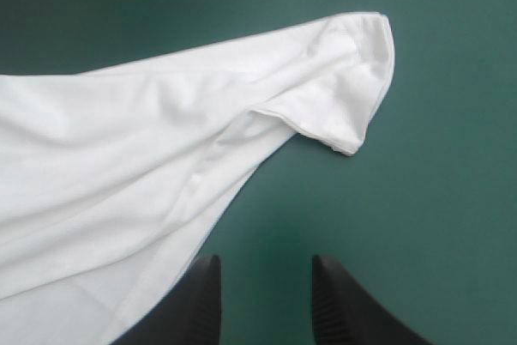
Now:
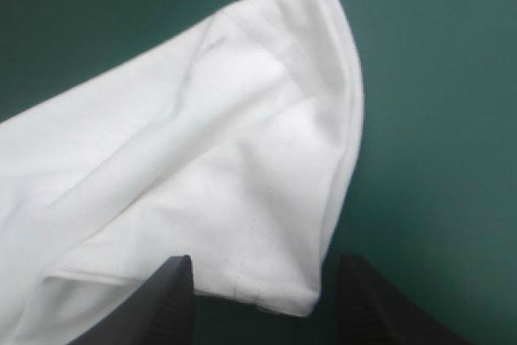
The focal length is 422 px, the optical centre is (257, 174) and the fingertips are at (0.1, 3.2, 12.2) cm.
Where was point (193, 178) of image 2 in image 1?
[312, 87]
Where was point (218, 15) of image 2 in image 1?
[333, 17]
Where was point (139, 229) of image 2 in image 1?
[289, 102]
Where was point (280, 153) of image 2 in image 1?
[357, 80]
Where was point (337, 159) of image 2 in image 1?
[382, 84]
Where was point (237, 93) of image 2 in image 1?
[335, 54]
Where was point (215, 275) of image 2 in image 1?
[318, 128]
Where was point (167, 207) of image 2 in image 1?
[301, 96]
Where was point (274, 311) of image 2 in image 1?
[340, 149]
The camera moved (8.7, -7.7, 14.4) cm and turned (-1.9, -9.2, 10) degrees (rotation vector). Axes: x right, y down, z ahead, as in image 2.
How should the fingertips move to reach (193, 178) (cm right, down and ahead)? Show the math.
Match in image 1: (312, 87)
Lens distortion: small
Corrected for the turn = (312, 87) rotated by (1.9, 9.2, -10) degrees = (365, 55)
Parallax in x = 365 - 193 = 172 px
Pixels from centre = 365 - 257 = 108 px
Depth = (focal length · move right - pixels from centre · move ahead) / parallax = (422 · 8.7 - 108 · 14.4) / 172 = (3671.4 - 1555.2) / 172 = 2116.2 / 172 = 12.3 cm
Right of the camera = (x - centre x) · depth / focal length = (193 - 257) · 12.3 / 422 = -1.9 cm
Down from the camera = (y - centre y) · depth / focal length = (178 - 174) · 12.3 / 422 = 0.1 cm
From the fingertips = (right, down, depth) - fingertips = (-1.9, 0.1, 12.3) - (0.1, 3.2, 12.2) = (-2.0, -3.1, 0.1) cm
Between the fingers? no
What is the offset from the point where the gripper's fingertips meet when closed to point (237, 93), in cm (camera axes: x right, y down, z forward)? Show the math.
Match in image 1: (335, 54)
Lens distortion: small
Corrected for the turn = (335, 54) rotated by (1.9, 9.2, -10) degrees = (384, 15)
Parallax in x = 384 - 237 = 147 px
Pixels from centre = 384 - 257 = 127 px
Depth = (focal length · move right - pixels from centre · move ahead) / parallax = (422 · 8.7 - 127 · 14.4) / 147 = (3671.4 - 1828.8) / 147 = 1842.6 / 147 = 12.5 cm
Right of the camera = (x - centre x) · depth / focal length = (237 - 257) · 12.5 / 422 = -0.6 cm
Down from the camera = (y - centre y) · depth / focal length = (93 - 174) · 12.5 / 422 = -2.4 cm
From the fingertips = (right, down, depth) - fingertips = (-0.6, -2.4, 12.5) - (0.1, 3.2, 12.2) = (-0.7, -5.6, 0.3) cm
Between the fingers? no
